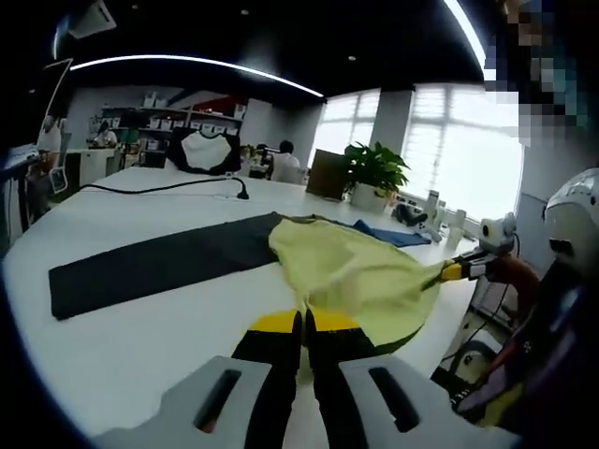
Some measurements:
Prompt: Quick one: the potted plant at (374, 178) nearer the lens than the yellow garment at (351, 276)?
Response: No

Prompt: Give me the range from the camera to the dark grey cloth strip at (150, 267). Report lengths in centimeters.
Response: 16.3 cm

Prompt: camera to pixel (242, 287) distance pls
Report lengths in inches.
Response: 7.6 in

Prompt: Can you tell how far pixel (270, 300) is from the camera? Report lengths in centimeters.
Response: 18.5 cm

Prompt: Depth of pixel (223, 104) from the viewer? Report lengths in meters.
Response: 4.205 m

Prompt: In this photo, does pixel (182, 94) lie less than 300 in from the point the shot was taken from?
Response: Yes

